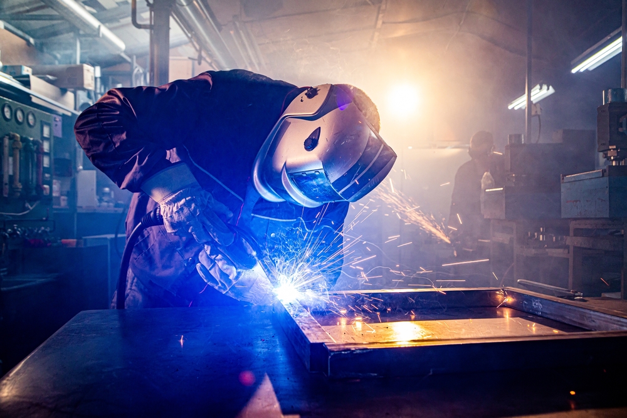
[request] For a 60 mm opening, is the welding glove near x=189, y=207 narrow enough?
[a] Yes [b] No
[reply] b
[request] Is the silver welding helmet near x=321, y=151's width under 500 mm?
[a] No [b] Yes
[reply] b
[request] Give your best guess for how wide the jacket sleeve near x=140, y=128 is.
[a] 145 mm [b] 230 mm
[reply] b
[request] Give me the range from the camera to the silver welding helmet near x=321, y=151.
[a] 173 mm [b] 299 mm [c] 890 mm [d] 516 mm
[reply] c
[request] Find the depth of the welding glove near x=189, y=207.
[a] 298 mm [b] 448 mm [c] 1008 mm [d] 672 mm
[reply] c
